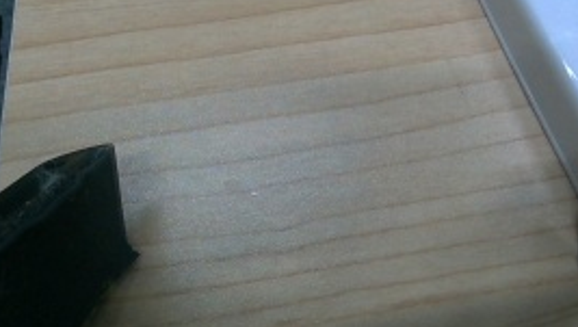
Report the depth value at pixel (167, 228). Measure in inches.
4.1
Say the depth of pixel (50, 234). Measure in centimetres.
6.8
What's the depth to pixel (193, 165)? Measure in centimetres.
10.9
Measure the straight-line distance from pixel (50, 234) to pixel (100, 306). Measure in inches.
1.4
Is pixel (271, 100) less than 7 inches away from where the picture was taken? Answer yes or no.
Yes.
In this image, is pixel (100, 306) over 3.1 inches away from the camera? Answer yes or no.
Yes.
